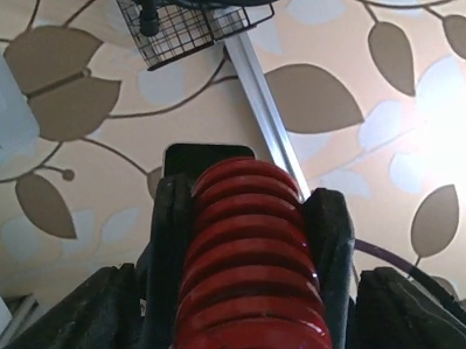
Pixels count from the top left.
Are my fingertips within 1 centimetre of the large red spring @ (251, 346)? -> No
